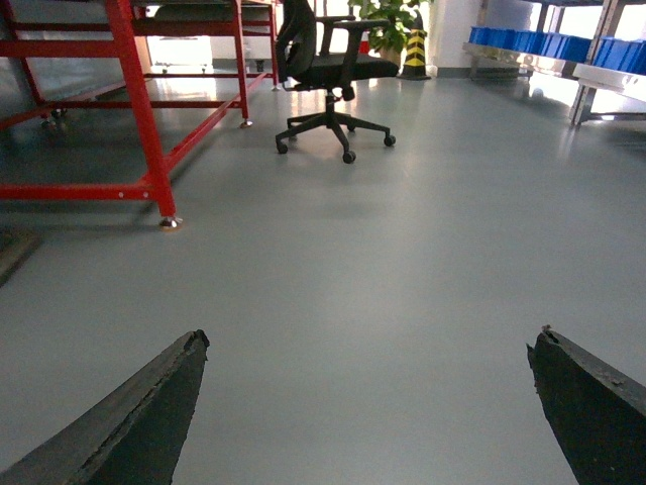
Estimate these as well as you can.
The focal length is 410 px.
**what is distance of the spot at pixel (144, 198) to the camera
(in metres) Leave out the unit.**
1.351

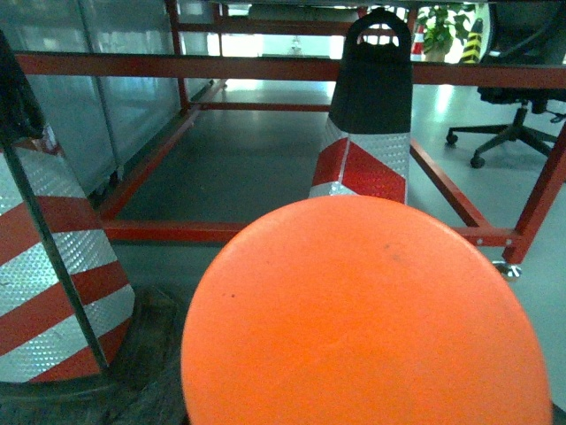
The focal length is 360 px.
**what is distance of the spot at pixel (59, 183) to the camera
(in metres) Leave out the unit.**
0.548

